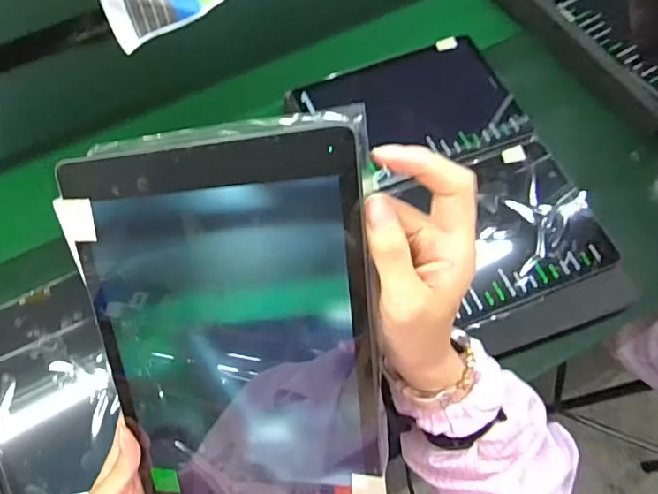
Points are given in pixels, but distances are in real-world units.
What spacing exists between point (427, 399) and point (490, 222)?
33.6 cm

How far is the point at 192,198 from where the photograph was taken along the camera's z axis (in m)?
0.261

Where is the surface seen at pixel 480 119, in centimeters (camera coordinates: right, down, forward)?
(17.5, -15.1, 66.3)

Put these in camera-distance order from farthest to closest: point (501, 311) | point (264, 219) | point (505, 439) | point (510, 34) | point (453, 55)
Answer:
point (510, 34), point (453, 55), point (501, 311), point (505, 439), point (264, 219)

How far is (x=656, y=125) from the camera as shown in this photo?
0.711 meters

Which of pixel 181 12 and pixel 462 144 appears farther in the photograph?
pixel 462 144

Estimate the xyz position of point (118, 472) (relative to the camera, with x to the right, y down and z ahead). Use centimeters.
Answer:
(-13.6, 14.6, 30.1)

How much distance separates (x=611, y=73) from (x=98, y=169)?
0.687 meters

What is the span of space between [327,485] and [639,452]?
1.049 metres

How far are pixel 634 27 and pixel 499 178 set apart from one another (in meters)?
0.451

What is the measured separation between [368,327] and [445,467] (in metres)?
0.155

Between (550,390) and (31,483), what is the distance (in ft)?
3.440

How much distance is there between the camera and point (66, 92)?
2.372 feet

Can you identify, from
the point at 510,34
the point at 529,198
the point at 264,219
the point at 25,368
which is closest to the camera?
the point at 264,219

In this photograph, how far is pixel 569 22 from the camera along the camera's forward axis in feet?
2.491

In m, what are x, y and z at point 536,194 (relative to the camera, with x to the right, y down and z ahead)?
(0.223, -0.056, 0.622)

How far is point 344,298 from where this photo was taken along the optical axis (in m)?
0.268

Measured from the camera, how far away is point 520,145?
65.0cm

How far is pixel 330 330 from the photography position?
10.89 inches

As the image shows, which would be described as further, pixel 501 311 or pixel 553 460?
pixel 501 311

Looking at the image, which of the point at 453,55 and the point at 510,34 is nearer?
the point at 453,55

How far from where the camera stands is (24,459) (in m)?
0.411

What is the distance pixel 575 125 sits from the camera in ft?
2.664
